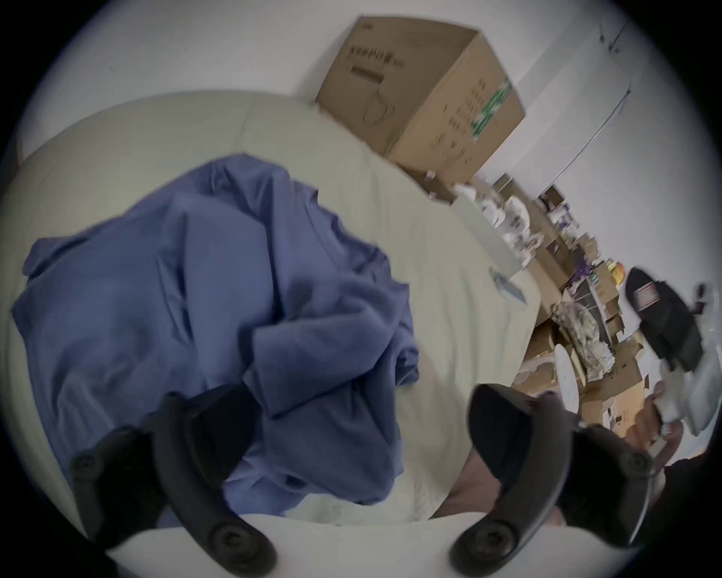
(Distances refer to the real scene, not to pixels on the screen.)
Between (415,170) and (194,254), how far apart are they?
68.2 cm

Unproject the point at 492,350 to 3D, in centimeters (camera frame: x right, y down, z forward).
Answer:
(21.0, 9.7, 29.5)

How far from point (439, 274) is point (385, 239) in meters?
0.104

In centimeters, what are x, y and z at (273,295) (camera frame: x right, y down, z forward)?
(-6.8, 0.5, 15.8)

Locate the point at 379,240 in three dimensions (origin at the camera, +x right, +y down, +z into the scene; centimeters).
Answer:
(2.6, -6.9, 29.4)

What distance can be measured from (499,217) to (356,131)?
544 mm

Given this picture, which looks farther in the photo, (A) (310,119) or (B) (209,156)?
(A) (310,119)

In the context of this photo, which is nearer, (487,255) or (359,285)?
(359,285)

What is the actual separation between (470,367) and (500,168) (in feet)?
8.166

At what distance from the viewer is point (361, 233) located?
283 mm

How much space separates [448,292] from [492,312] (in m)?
0.129

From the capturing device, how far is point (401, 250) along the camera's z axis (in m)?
0.307

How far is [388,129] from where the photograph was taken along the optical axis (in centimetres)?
50.9

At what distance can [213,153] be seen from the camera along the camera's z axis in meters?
0.232

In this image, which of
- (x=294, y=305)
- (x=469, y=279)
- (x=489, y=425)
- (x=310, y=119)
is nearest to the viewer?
(x=489, y=425)

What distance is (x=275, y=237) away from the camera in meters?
0.168

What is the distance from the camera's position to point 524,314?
0.450 meters

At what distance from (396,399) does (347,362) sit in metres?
0.093

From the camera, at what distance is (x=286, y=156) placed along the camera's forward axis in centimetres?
31.0

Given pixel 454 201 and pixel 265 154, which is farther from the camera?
pixel 454 201

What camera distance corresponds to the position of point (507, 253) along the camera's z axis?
20.07 inches

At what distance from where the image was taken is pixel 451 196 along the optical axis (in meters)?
0.649

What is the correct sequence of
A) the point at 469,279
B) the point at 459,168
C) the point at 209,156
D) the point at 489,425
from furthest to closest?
the point at 459,168 → the point at 469,279 → the point at 209,156 → the point at 489,425
